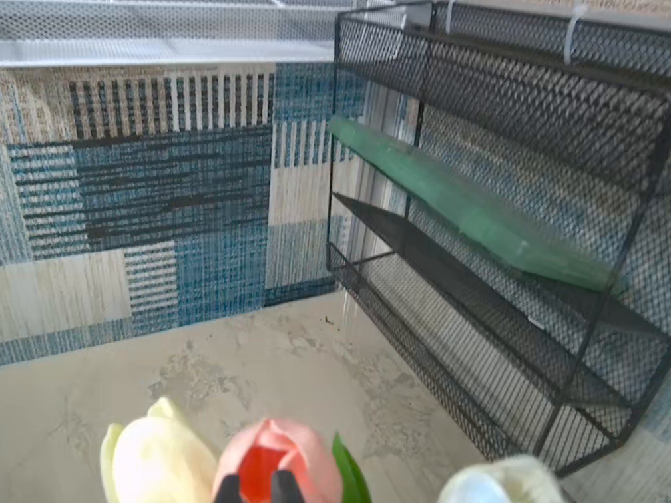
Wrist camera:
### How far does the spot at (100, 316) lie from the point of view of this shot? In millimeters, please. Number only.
598

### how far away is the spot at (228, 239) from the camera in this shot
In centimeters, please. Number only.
64.6

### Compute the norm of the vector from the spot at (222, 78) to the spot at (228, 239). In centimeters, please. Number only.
21.4

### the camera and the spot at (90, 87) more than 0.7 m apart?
No

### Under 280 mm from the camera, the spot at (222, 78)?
No

